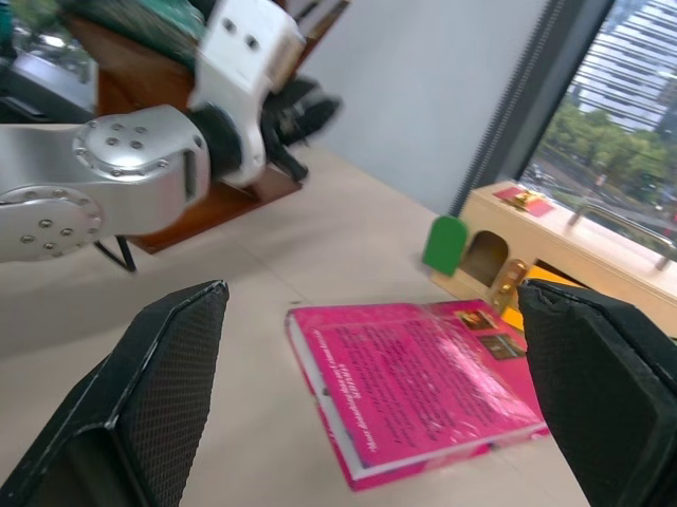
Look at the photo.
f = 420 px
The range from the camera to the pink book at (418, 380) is 332 mm.
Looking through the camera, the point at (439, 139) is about 829 mm away.
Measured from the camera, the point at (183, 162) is 241 mm away.
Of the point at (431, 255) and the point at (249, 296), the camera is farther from the point at (431, 255).
